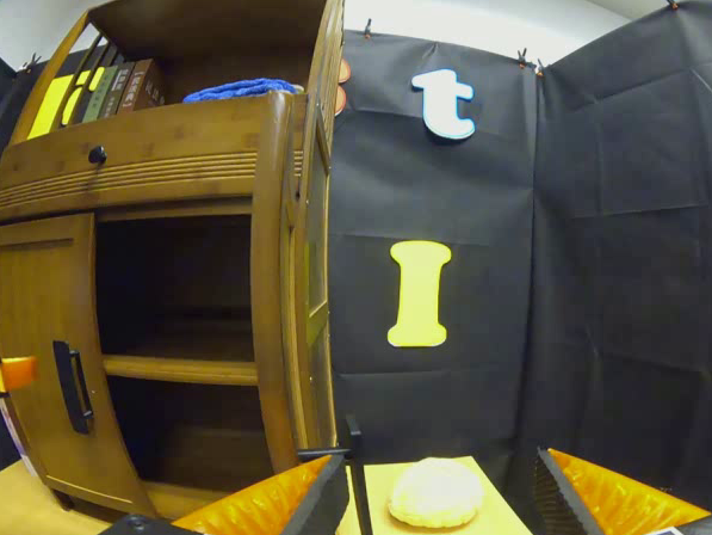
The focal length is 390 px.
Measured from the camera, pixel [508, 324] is 40.2in away.
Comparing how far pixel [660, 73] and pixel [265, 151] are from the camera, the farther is pixel [660, 73].
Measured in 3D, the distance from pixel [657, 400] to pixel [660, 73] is 33.8in.
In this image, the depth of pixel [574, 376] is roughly 32.5in.
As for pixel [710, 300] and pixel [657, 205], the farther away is pixel [657, 205].
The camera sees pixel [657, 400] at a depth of 21.9in.
